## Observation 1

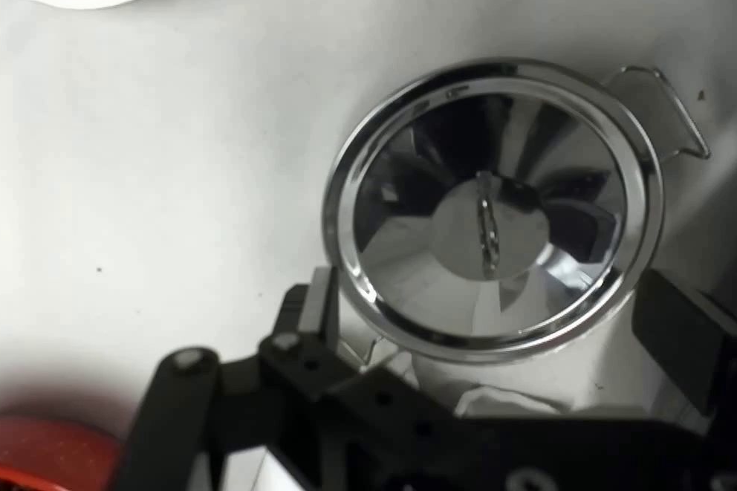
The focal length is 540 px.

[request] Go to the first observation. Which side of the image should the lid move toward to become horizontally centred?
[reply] Left
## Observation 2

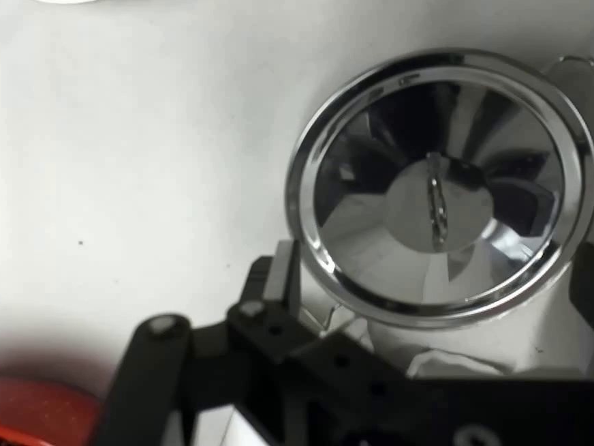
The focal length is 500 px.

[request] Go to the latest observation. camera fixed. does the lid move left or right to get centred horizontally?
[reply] Left
